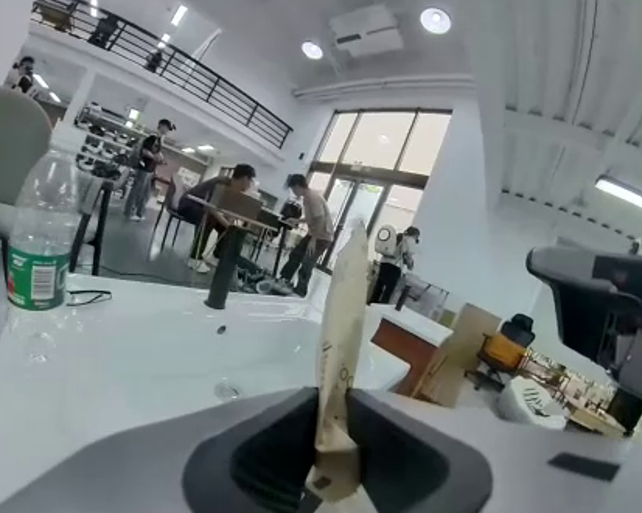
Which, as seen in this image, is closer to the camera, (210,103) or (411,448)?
(411,448)

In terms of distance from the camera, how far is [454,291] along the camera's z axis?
11.455 feet

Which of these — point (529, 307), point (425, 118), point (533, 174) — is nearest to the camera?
point (533, 174)

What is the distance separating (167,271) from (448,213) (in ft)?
13.405

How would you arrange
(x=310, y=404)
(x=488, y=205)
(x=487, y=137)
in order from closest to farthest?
(x=310, y=404), (x=487, y=137), (x=488, y=205)

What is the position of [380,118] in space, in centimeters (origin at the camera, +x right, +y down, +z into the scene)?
(140.1, -337.8, 524.9)

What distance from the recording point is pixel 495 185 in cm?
290.7

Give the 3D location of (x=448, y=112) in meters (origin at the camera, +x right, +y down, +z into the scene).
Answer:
(2.684, -3.151, 4.292)

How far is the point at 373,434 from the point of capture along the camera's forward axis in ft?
0.235

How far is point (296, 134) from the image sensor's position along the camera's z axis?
248.06 inches

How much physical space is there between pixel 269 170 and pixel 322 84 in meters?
2.717

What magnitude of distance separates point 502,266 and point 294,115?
20.845 ft

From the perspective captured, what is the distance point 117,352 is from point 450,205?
442.8 cm

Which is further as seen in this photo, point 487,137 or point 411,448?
point 487,137

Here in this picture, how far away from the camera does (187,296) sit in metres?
0.456

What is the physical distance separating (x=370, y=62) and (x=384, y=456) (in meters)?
6.623

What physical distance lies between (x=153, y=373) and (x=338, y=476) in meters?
0.404

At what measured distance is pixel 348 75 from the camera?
506.5cm

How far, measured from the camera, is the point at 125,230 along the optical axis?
2.312 m

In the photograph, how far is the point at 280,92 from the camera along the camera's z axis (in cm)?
570.5

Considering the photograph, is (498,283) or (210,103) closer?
(498,283)

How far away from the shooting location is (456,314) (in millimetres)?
3371

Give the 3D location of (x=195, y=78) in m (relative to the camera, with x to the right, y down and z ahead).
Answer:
(-2.748, -3.935, 4.201)
